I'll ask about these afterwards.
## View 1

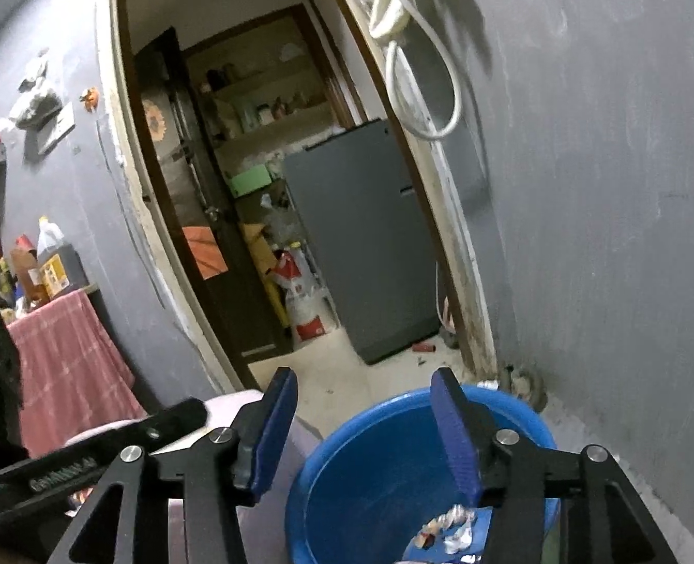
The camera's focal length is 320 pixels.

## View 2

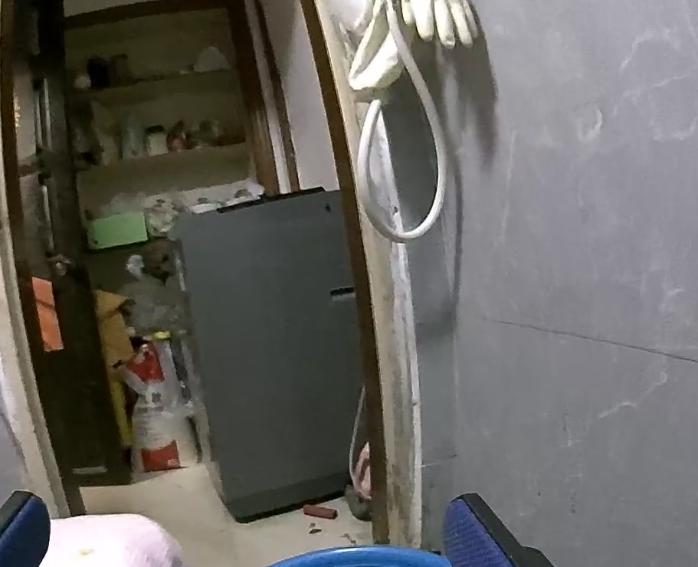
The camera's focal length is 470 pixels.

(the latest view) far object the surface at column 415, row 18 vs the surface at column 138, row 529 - the surface at column 415, row 18
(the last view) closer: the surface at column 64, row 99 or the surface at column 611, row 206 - the surface at column 611, row 206
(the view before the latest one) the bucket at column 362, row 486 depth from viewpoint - 350 millimetres
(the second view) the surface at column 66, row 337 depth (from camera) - 1395 millimetres
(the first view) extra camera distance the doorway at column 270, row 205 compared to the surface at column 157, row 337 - 924 millimetres
